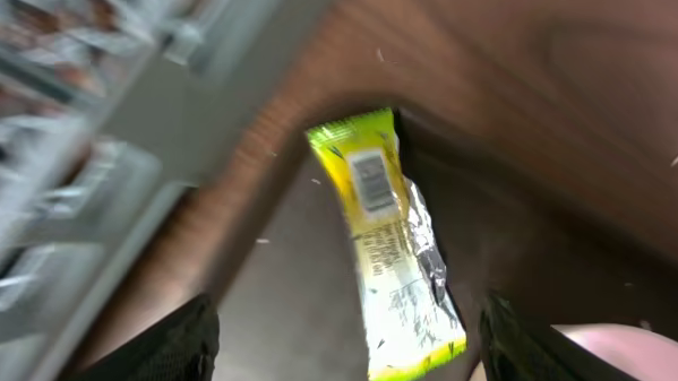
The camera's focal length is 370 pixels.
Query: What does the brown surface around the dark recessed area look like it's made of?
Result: Brown wood, or something wood-like
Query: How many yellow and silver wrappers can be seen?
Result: One
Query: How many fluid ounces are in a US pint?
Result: 16 fluid ounces
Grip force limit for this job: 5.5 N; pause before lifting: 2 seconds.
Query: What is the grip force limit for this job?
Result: The grip force limit is 5.5 N.
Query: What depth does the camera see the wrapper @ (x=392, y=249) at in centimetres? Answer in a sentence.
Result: The wrapper @ (x=392, y=249) has a depth from the camera of 18.8 centimeters.
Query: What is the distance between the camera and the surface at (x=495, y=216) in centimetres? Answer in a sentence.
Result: The camera is separated from the surface at (x=495, y=216) by 20.4 centimeters.
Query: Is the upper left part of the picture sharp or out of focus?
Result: Out of focus
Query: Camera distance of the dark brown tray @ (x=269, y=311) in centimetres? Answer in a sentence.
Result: The distance between the lens and the dark brown tray @ (x=269, y=311) is 19.5 centimeters.
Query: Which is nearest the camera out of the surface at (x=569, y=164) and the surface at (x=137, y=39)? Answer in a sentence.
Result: Of the surface at (x=137, y=39) and the surface at (x=569, y=164), the one nearer the lens is the surface at (x=137, y=39).
